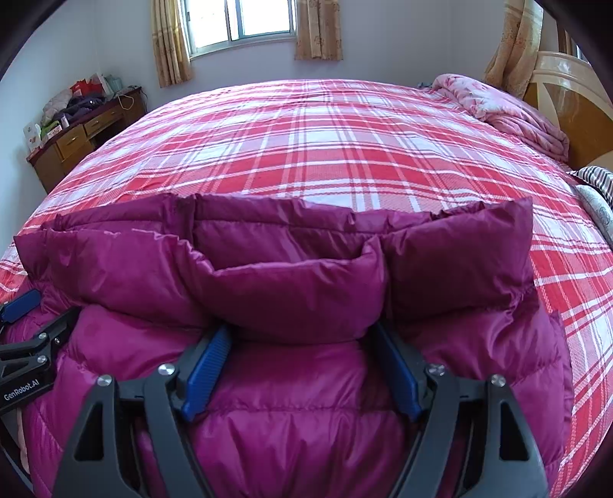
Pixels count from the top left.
> How far back is the point at (159, 92) relative to the point at (388, 320), as seen by the camera? Measure in centimeters. A rough figure will do.
137 cm
> How far back is the point at (213, 71) relative to the point at (404, 361), as seen by the camera? Measure in centimeters. A rough figure will do.
132 cm
> How far back is the point at (179, 181) relative to the point at (367, 380), as seen by the camera? Measure in centimeters. A rough figure will do.
16 cm
> Could you estimate how far the point at (365, 301) is from the camera? Measure in centimeters. A rough figure will do.
9 cm
